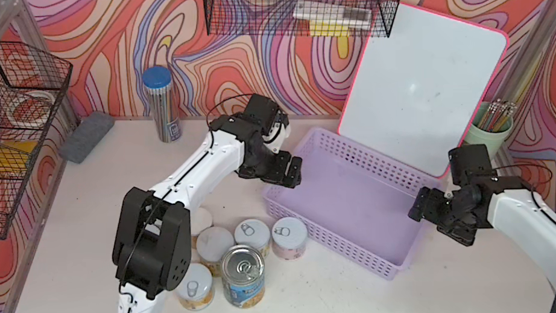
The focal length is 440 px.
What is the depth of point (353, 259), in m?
0.94
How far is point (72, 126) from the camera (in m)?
1.24
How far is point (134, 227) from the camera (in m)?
0.59
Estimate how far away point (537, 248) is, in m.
0.55
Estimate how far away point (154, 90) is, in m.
1.04
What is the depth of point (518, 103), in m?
1.16
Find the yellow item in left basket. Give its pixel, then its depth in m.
(0, 158), 0.726 m
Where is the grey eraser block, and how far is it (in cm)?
(84, 140), 115.0 cm
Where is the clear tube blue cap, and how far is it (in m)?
(158, 83), 1.030 m
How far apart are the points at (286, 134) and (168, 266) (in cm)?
44.0
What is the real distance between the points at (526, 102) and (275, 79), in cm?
64.6
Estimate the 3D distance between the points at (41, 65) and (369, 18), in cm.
65.3
